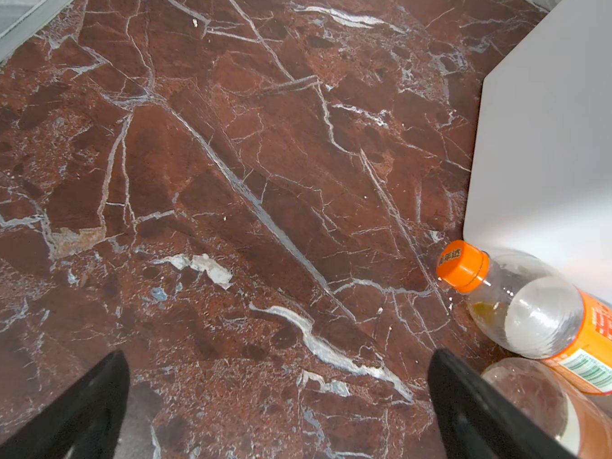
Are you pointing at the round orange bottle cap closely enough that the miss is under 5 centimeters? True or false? False
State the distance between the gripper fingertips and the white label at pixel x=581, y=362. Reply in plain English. 21.2 centimeters.
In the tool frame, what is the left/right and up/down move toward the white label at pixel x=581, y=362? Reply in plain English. Shift 18.7 centimeters right and 8.1 centimeters down.
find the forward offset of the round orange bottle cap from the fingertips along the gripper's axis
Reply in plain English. 10.0 centimeters from the fingertips.
